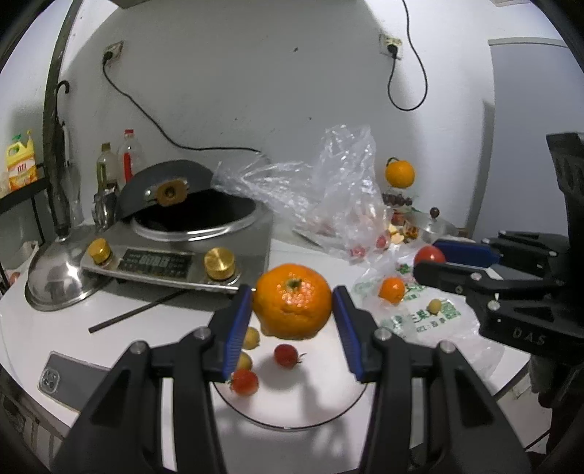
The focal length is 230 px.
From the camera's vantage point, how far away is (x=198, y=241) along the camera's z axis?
0.322m

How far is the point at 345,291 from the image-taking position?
109 millimetres

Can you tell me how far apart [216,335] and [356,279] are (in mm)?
333

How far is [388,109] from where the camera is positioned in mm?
625

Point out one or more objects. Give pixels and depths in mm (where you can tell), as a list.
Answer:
- yellow fruit (434,305): 301 mm
- tomato (429,255): 140 mm
- white plate (314,397): 185 mm
- printed plastic bag (419,317): 302 mm
- phone (69,379)
- chopstick (138,310): 270 mm

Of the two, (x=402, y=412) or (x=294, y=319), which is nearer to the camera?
(x=402, y=412)

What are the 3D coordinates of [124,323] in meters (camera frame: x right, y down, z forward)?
(-0.243, 0.129, 0.242)

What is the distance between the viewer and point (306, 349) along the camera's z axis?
24.6cm

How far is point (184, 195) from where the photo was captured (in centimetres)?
21.0

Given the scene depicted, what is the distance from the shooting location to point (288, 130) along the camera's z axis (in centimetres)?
63.3

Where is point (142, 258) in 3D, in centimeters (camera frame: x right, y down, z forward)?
(-21.8, 3.4, 27.8)

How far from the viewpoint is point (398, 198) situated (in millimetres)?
641

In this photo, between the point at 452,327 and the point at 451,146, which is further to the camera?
the point at 451,146

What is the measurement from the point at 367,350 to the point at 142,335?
29.7 cm

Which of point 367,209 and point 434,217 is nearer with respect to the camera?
point 367,209

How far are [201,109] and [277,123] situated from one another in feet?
0.802

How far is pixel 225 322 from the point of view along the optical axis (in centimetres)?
8.4

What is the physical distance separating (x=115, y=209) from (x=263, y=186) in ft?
1.158
